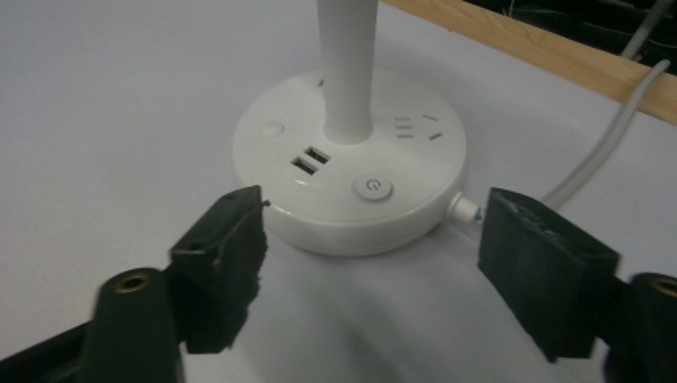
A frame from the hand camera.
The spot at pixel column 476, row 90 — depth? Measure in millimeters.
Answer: 239
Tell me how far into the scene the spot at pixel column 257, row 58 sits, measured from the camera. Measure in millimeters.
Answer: 272
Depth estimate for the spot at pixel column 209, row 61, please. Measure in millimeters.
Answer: 271
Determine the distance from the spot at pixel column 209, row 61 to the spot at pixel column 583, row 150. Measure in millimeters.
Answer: 265
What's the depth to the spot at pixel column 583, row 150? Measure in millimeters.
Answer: 201
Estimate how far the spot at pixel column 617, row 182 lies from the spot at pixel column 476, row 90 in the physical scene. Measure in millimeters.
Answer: 101
